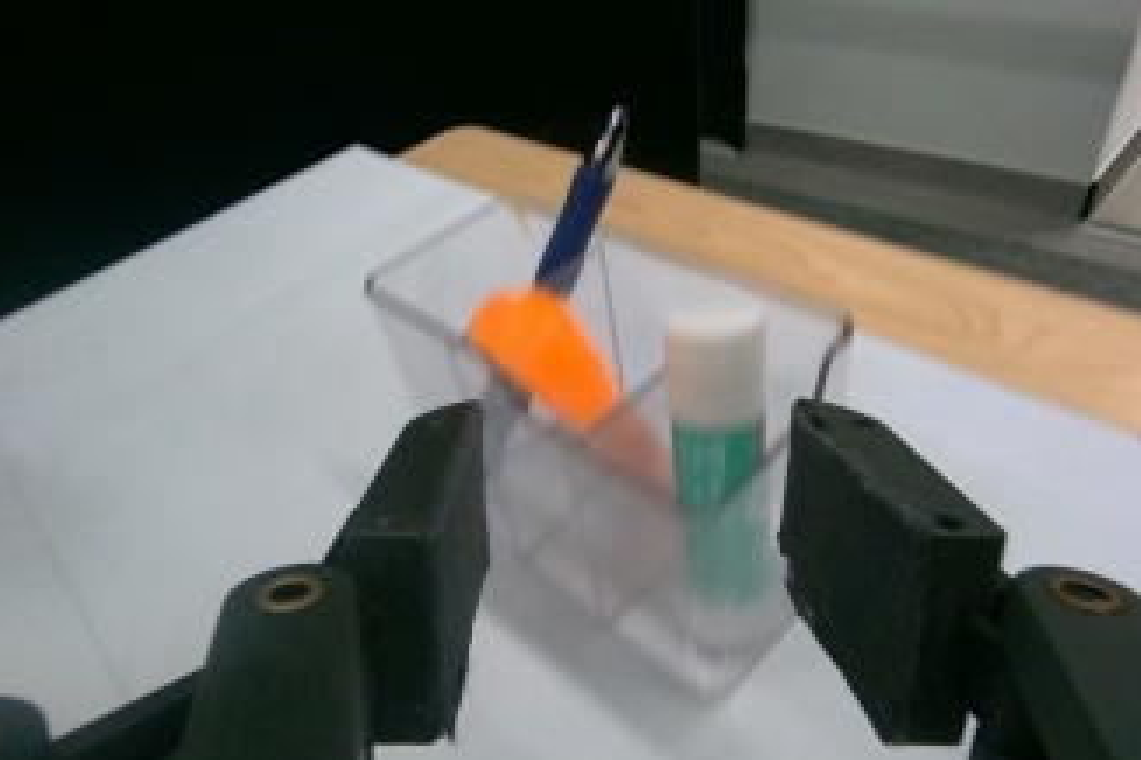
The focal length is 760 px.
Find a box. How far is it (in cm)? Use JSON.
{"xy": [589, 520], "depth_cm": 20.0}
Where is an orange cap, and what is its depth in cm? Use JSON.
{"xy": [526, 330], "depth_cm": 18.9}
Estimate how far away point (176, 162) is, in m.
0.854
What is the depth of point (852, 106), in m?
1.611
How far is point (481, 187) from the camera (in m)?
0.534
